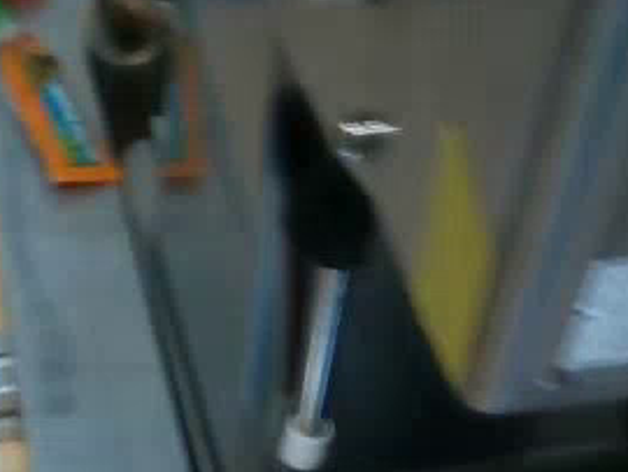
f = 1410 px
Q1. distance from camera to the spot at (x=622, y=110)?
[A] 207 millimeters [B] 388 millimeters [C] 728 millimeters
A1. [A] 207 millimeters

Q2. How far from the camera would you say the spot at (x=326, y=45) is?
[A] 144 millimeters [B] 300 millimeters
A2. [B] 300 millimeters

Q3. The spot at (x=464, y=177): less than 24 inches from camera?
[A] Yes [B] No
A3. [A] Yes

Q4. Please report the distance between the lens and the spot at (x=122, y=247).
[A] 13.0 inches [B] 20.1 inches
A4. [B] 20.1 inches

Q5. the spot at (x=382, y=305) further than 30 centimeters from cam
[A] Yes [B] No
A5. [A] Yes

